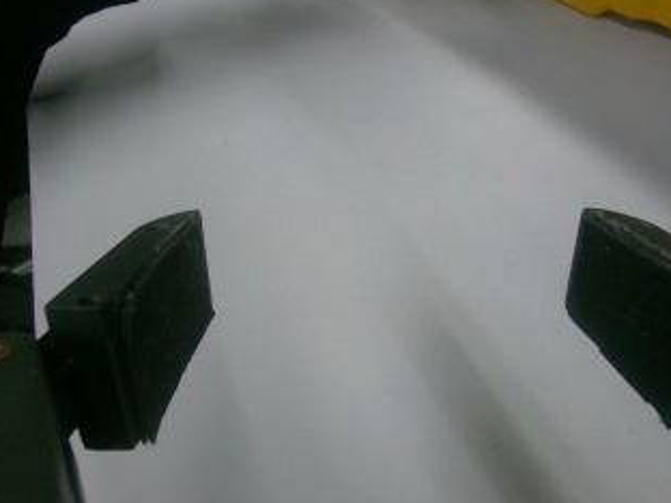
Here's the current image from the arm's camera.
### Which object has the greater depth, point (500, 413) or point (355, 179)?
point (355, 179)

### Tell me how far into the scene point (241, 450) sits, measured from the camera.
around 15.9 centimeters

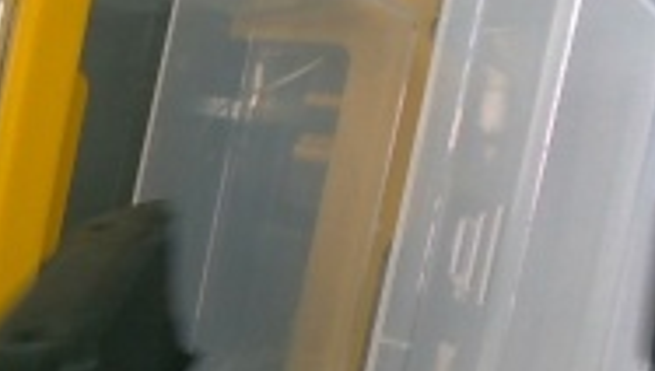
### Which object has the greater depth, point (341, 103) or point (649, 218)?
point (341, 103)

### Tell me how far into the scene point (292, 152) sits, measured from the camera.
around 20.2 centimeters

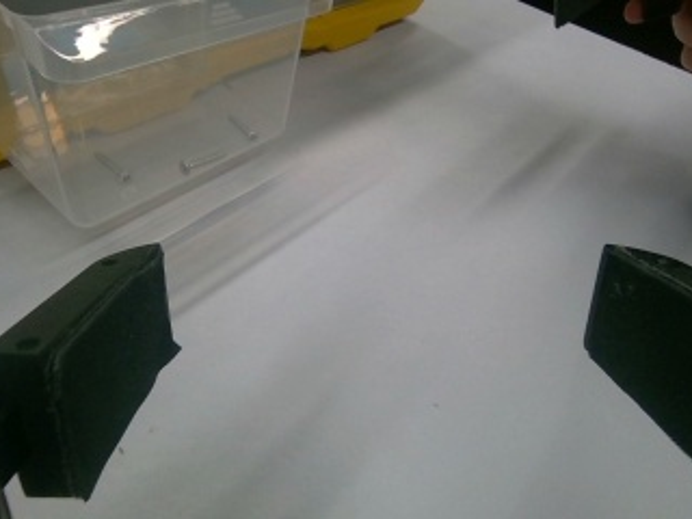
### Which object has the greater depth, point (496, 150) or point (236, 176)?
point (496, 150)

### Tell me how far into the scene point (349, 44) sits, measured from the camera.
around 37.1 centimeters

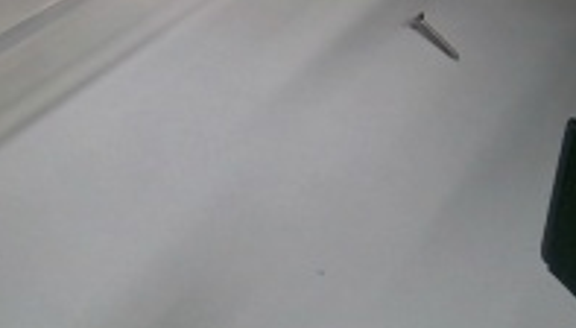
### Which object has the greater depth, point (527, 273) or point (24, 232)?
point (527, 273)

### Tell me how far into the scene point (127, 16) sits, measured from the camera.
around 23.2 centimeters

